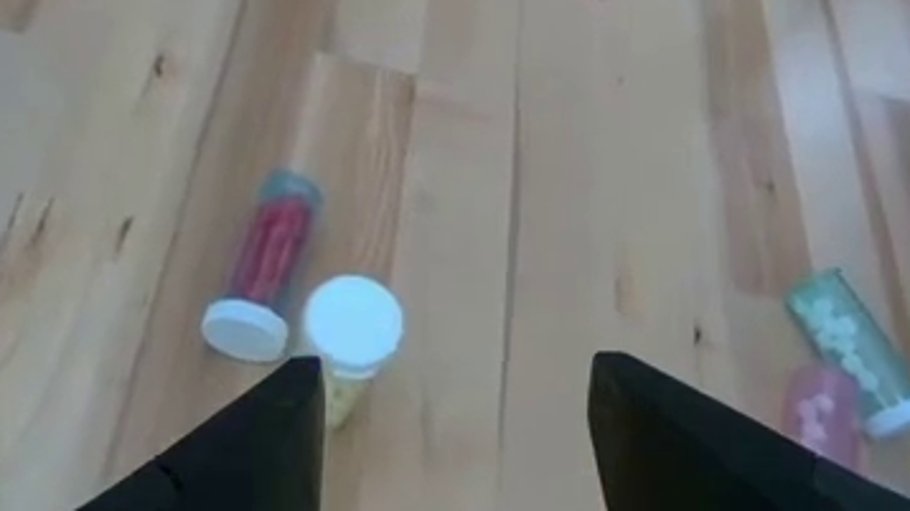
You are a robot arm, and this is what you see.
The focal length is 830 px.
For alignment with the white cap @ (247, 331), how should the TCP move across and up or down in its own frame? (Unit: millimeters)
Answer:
Left: 52 millimeters and down: 55 millimeters
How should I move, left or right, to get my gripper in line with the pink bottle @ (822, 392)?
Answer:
Right
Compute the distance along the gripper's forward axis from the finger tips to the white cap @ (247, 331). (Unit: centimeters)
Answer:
13 centimeters
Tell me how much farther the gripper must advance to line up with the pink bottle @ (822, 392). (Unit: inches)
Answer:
7 inches
